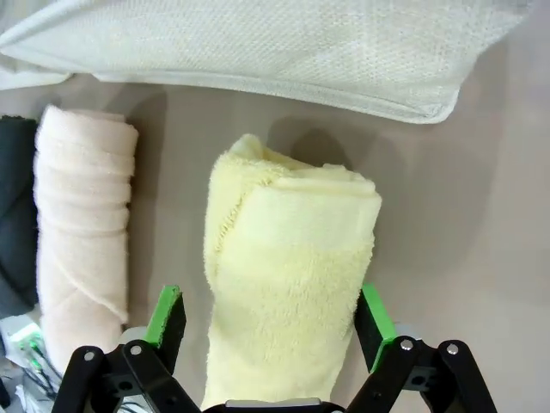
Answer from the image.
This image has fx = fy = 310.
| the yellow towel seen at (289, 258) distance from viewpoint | 114 mm. |
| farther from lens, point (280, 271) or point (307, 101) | Point (307, 101). |
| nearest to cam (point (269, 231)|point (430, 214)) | Point (269, 231). |
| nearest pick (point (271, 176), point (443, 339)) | Point (271, 176). |
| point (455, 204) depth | 155 mm. |
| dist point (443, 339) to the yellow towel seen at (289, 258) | 131 mm. |
